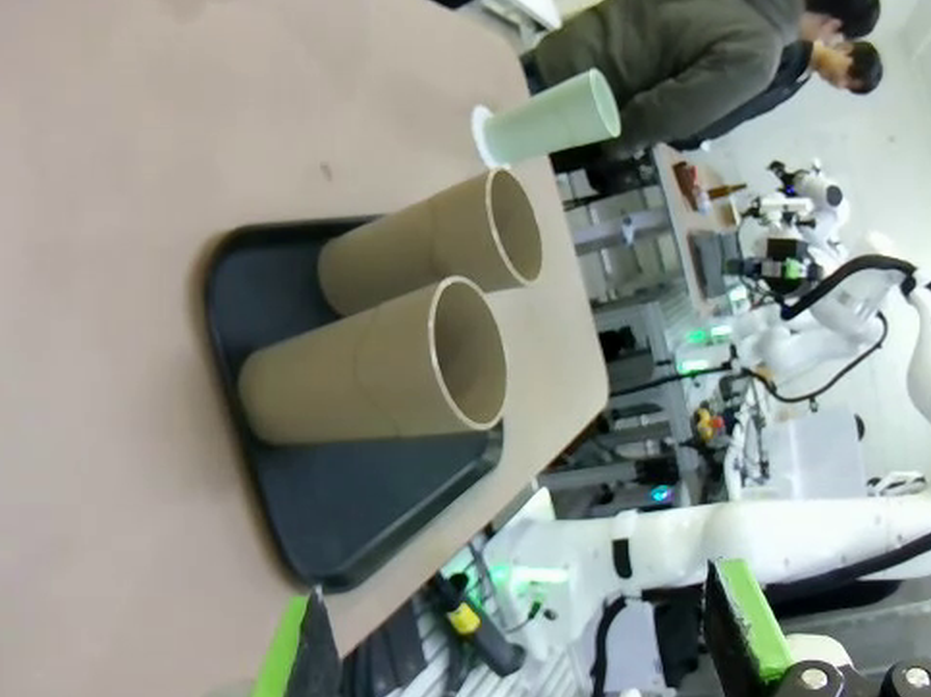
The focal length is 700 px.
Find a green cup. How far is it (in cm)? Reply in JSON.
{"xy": [569, 116], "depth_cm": 74.5}
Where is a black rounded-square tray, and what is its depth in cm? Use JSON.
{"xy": [342, 503], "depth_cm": 46.4}
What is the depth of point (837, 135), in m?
4.189
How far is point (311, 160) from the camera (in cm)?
52.2
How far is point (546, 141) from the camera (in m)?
0.778
